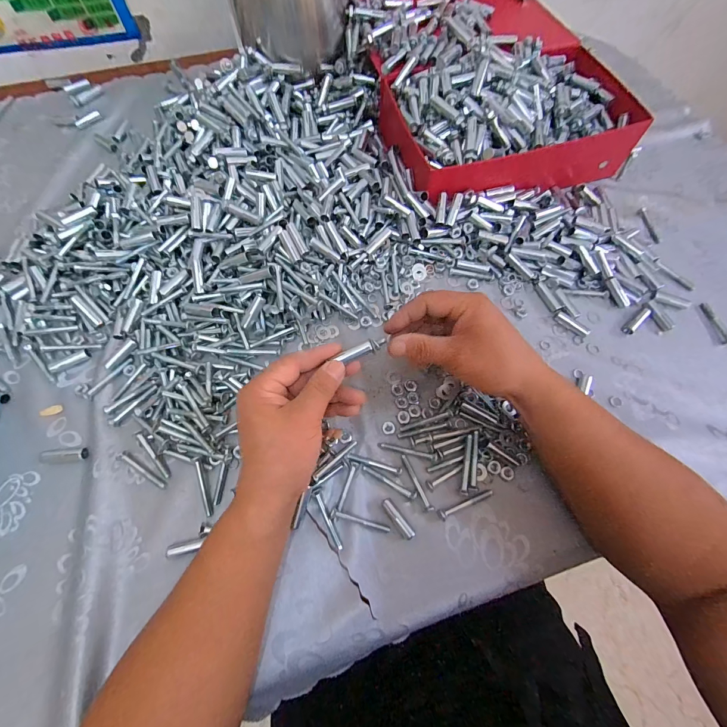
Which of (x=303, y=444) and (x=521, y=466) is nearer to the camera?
(x=303, y=444)

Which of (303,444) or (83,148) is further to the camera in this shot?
(83,148)

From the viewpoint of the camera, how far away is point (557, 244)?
424mm

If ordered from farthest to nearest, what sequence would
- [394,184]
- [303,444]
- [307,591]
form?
[394,184] → [307,591] → [303,444]

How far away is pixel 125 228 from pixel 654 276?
2.150 feet

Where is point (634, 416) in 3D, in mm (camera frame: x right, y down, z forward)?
(284, 55, 356)

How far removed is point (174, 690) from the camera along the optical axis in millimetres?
212

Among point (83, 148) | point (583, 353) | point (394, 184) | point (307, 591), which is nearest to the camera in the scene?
point (307, 591)

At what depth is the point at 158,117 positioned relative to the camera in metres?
0.52

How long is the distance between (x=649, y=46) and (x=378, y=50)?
81.7 cm

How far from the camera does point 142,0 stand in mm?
533

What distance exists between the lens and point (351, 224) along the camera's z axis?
0.41m

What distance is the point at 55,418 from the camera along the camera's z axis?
1.151 ft

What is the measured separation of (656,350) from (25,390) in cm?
69.9

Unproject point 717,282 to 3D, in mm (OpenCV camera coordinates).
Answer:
(435, -100, 417)

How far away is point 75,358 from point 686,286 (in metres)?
0.72

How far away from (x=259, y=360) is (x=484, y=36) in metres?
0.53

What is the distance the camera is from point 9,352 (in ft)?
1.23

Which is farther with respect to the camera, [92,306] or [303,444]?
[92,306]

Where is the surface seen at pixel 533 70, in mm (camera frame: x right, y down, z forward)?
(219, -377, 437)

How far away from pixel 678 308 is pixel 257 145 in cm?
57.4

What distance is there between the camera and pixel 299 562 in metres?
0.30

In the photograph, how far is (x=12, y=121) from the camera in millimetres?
520
